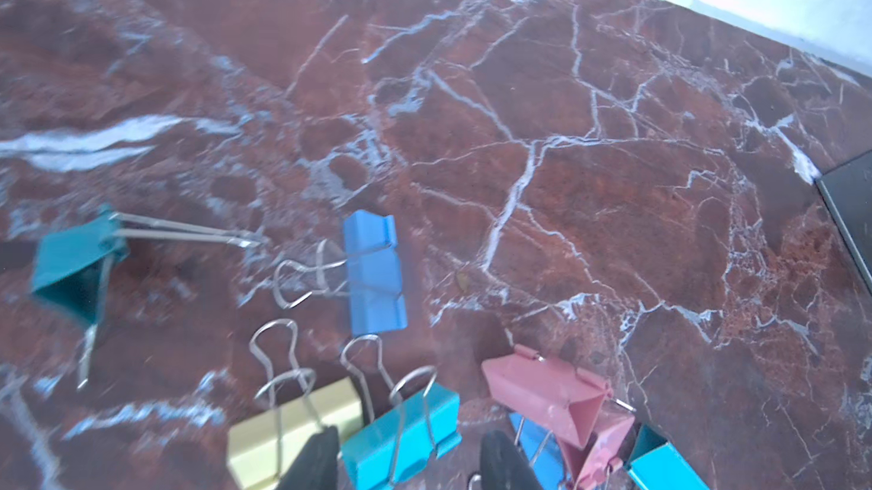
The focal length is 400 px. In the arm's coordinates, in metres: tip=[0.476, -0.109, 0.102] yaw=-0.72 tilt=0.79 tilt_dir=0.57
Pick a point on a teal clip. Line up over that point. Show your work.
Teal clip: pixel (399, 442)
Where the gripper would land: (360, 411)
Offset right in the image ≈ 0.015 m
Offset up in the image ≈ -0.011 m
Image right, in the arm's axes = (cos(yaw), sin(yaw)) = (cos(-0.72), sin(-0.72)) = (0.752, -0.659)
Image up, in the arm's axes = (-sin(yaw), cos(yaw)) = (0.659, 0.752)
Move = offset right × image right + offset up × image up = 0.015 × (0.752, -0.659) + (-0.011) × (0.659, 0.752) = (0.004, -0.018) m
New position = tip + move = (0.476, -0.109) + (0.004, -0.018) = (0.480, -0.127) m
Distance to move = √(0.004² + (-0.018)²) = 0.018 m
Lined up before the move (within 0.02 m)? 0.018 < 0.02, so yes
